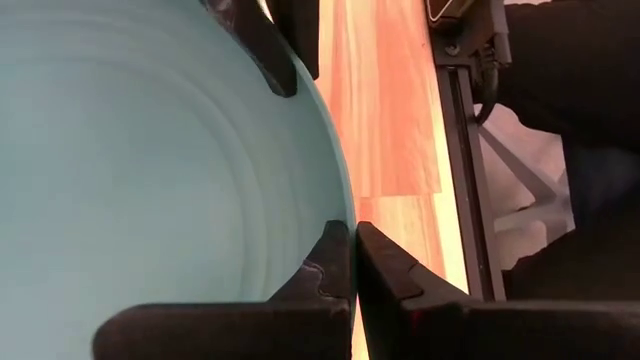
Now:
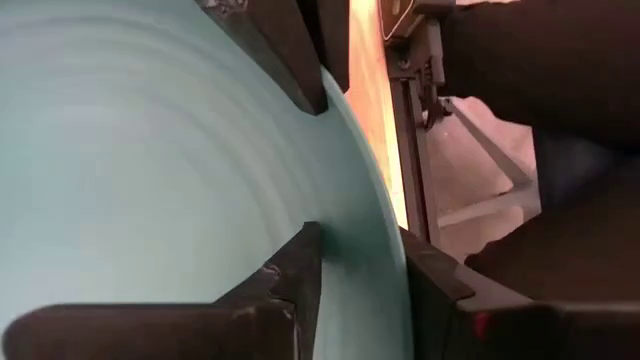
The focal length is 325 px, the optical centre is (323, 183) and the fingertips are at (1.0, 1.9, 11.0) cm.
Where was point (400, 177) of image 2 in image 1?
[450, 178]
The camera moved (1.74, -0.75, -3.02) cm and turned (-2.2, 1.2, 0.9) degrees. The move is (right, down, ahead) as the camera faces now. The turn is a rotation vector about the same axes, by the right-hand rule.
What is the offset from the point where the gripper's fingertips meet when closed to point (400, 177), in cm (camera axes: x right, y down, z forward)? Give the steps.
Same point in image 1: (450, 178)
Lens distortion: small
Without the rotation = (450, 178) rotated by (2.2, -1.2, -0.9) degrees = (442, 164)
Parallax in x = 442 - 400 = 42 px
Pixels from centre = 442 - 323 = 119 px
Depth = (focal length * move right - pixels from centre * move ahead) / parallax = (325 * 1.74 - 119 * (-3.02)) / 42 = (565.5 - (-359.38)) / 42 = 924.88 / 42 = 22.0 cm
Right of the camera = (x - centre x) * depth / focal length = (400 - 323) * 22.0 / 325 = 5.2 cm
Down from the camera = (y - centre y) * depth / focal length = (177 - 183) * 22.0 / 325 = -0.4 cm
From the fingertips = (right, down, depth) - fingertips = (5.2, -0.4, 22.0) - (1.0, 1.9, 11.0) = (4.2, -2.3, 11.0) cm
Between the fingers? no
